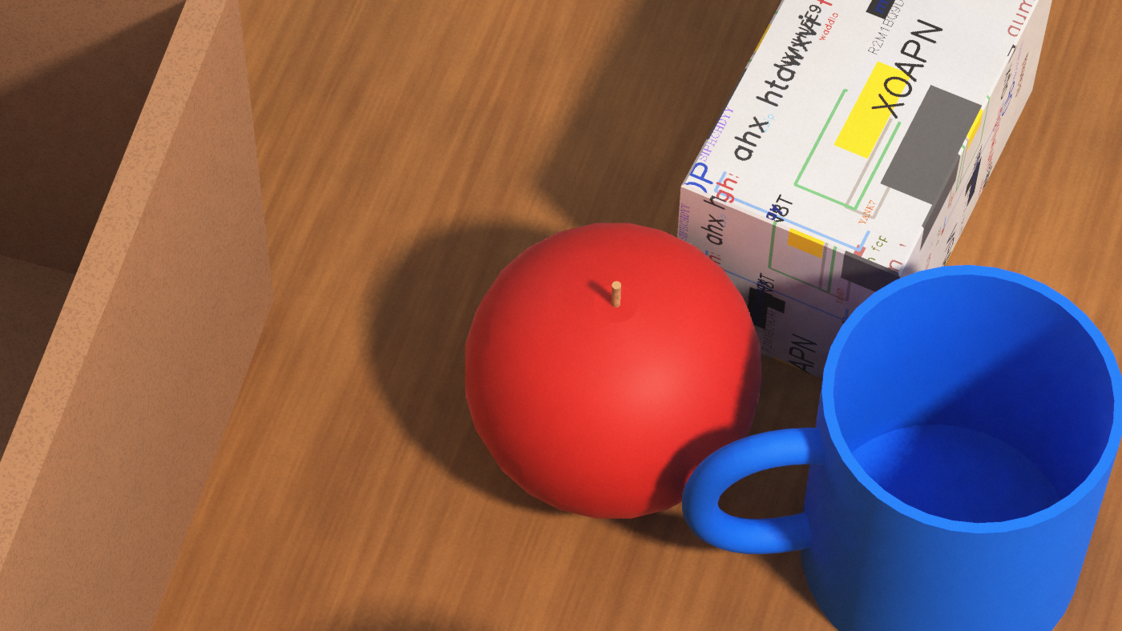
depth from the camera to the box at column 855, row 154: 1057 mm
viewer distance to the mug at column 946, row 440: 1094 mm
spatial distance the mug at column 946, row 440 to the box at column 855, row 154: 94 mm
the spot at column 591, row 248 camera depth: 1044 mm
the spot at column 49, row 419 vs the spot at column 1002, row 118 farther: The spot at column 1002, row 118
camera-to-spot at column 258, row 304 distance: 1100 mm
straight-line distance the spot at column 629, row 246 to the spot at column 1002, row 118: 137 mm
